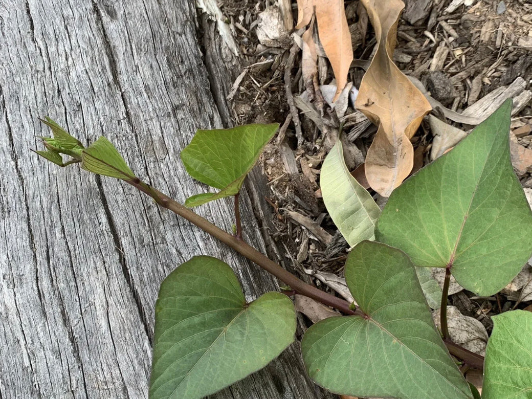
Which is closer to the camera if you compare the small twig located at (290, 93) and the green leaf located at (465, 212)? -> green leaf
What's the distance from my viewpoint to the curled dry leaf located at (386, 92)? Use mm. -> 486
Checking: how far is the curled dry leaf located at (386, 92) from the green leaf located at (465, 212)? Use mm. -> 122
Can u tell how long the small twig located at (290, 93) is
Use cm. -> 6.8
